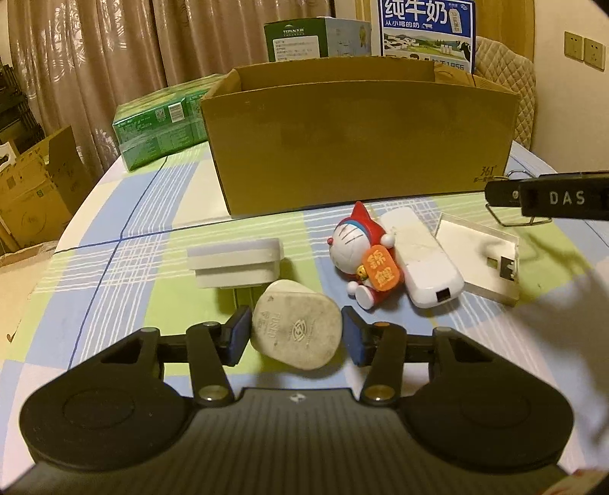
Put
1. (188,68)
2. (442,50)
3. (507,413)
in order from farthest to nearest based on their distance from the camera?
(188,68)
(442,50)
(507,413)

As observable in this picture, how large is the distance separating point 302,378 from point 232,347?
76 mm

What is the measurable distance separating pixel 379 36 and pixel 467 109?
455mm

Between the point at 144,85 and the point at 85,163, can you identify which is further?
the point at 85,163

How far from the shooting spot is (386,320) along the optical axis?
0.606 ft

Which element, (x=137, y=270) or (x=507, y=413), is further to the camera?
(x=137, y=270)

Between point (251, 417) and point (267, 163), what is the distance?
232 mm

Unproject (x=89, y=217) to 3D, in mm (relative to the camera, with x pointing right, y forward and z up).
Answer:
(-305, 336, 36)

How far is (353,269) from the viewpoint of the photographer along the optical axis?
19.7cm

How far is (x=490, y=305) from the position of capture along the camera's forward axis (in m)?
0.179

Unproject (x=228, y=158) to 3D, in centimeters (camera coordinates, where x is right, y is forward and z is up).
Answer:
(-6.3, 24.9, 7.7)

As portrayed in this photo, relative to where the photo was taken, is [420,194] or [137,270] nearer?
[137,270]

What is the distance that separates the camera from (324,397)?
0.196 ft

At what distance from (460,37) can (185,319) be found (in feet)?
2.284

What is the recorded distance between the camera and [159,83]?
3.801 feet

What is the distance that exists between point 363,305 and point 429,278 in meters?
0.050

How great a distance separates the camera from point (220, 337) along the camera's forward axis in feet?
0.340

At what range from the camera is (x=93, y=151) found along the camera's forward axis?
1.298m

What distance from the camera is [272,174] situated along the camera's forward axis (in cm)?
26.5

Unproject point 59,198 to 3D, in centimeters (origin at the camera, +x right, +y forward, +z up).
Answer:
(-86.6, 75.4, 16.1)

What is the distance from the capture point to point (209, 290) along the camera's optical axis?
22.1cm

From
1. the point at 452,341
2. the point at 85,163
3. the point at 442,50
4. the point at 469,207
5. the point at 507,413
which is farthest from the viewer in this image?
the point at 85,163
